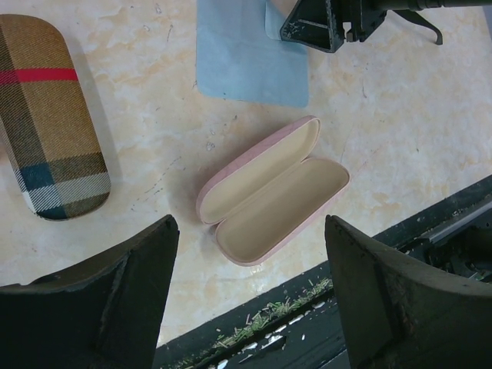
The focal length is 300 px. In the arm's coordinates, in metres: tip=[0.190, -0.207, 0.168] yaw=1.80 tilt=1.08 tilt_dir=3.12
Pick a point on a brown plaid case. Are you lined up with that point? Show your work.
Brown plaid case: pixel (47, 128)
Where the gripper would land, going straight down: (186, 227)
Offset right in the picture ≈ -0.113 m
Offset up in the picture ≈ 0.071 m
Picture right, in the arm's axes = (cos(yaw), sin(yaw)) = (cos(1.80), sin(1.80)) = (-0.227, 0.974)
Picture up, in the arm's axes = (-sin(yaw), cos(yaw)) = (-0.974, -0.227)
Move = offset right × picture right + offset up × picture up = -0.113 × (-0.227, 0.974) + 0.071 × (-0.974, -0.227) = (-0.044, -0.126) m
New position = tip + move = (0.190, -0.207) + (-0.044, -0.126) = (0.146, -0.333) m
Length of the move = √((-0.044)² + (-0.126)²) = 0.133 m
Lined up (within 0.02 m)? 0.133 ≥ 0.02, so no
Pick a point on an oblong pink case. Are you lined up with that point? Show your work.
Oblong pink case: pixel (269, 194)
Where the gripper would land, going straight down: (186, 227)
Offset right in the picture ≈ 0.089 m
Offset up in the picture ≈ 0.037 m
Picture right, in the arm's axes = (cos(yaw), sin(yaw)) = (cos(1.80), sin(1.80)) = (-0.227, 0.974)
Picture up, in the arm's axes = (-sin(yaw), cos(yaw)) = (-0.974, -0.227)
Move = offset right × picture right + offset up × picture up = 0.089 × (-0.227, 0.974) + 0.037 × (-0.974, -0.227) = (-0.056, 0.078) m
New position = tip + move = (0.190, -0.207) + (-0.056, 0.078) = (0.134, -0.129) m
Length of the move = √((-0.056)² + 0.078²) = 0.096 m
Lined up (within 0.02 m)? 0.096 ≥ 0.02, so no
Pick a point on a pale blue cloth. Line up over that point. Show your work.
Pale blue cloth: pixel (244, 65)
Where the gripper would land, going straight down: (186, 227)
Offset right in the picture ≈ 0.057 m
Offset up in the picture ≈ 0.178 m
Picture right, in the arm's axes = (cos(yaw), sin(yaw)) = (cos(1.80), sin(1.80)) = (-0.227, 0.974)
Picture up, in the arm's axes = (-sin(yaw), cos(yaw)) = (-0.974, -0.227)
Move = offset right × picture right + offset up × picture up = 0.057 × (-0.227, 0.974) + 0.178 × (-0.974, -0.227) = (-0.186, 0.015) m
New position = tip + move = (0.190, -0.207) + (-0.186, 0.015) = (0.004, -0.192) m
Length of the move = √((-0.186)² + 0.015²) = 0.187 m
Lined up before moving (within 0.02 m)? 0.187 ≥ 0.02, so no
